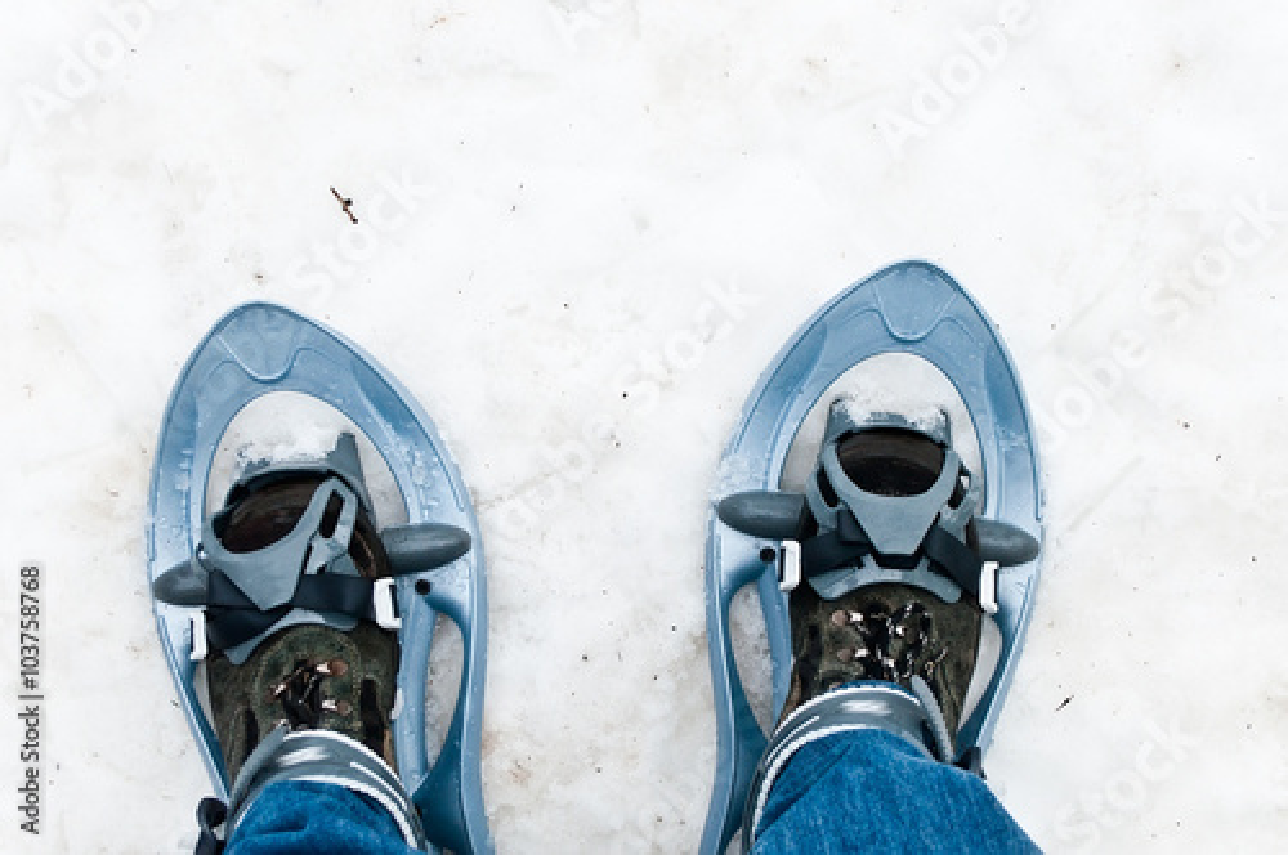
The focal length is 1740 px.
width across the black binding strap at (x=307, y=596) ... 2.6 cm
